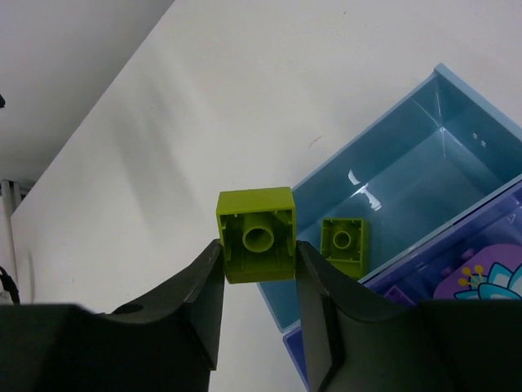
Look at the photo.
In the gripper's forward direction, the gap from the tips to the light blue bin seen at <441, 154> measures 9.4 cm.
From the fingertips, the distance to the lime-green brick seen at <256, 218> comes to 2.1 cm.
With the gripper as reference, the light blue bin seen at <441, 154> sits to the right.
